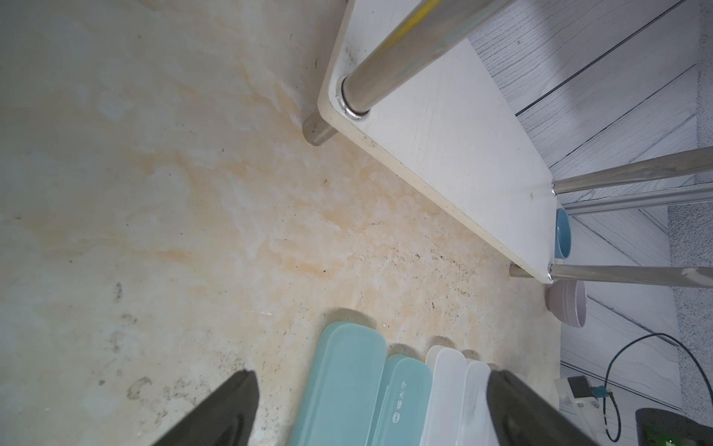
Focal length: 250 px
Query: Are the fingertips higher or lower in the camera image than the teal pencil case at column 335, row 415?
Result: higher
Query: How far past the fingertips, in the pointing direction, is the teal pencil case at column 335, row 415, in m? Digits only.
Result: 0.065
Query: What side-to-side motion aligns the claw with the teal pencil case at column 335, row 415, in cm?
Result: left: 2.6
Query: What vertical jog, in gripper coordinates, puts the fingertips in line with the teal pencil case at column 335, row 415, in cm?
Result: down: 13.8
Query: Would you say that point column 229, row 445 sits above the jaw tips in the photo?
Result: no
